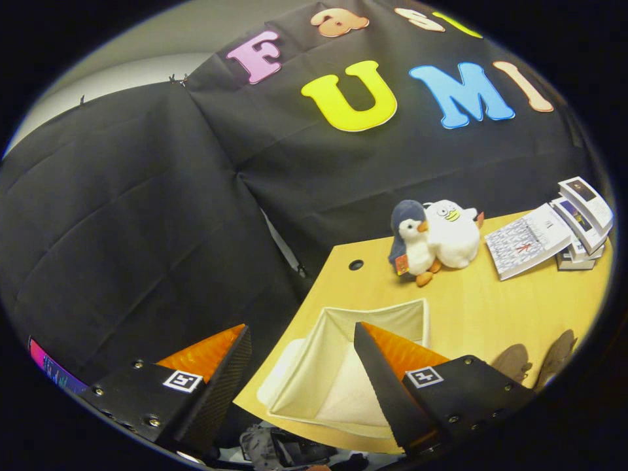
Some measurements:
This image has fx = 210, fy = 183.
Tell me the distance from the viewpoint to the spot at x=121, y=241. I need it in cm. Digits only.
50.7

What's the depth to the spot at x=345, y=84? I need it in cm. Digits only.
62.1

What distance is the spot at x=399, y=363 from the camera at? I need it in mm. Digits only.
84

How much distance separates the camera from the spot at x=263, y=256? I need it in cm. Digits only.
103.8

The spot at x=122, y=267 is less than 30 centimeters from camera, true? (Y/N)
N

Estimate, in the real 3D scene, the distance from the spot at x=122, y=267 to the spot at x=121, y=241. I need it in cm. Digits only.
10.5

